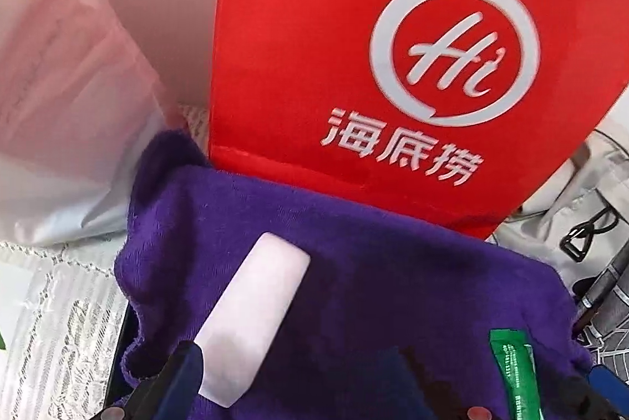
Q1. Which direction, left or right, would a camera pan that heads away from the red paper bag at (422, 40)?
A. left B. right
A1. A

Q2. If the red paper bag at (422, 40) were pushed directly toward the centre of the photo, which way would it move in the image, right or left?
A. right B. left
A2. B

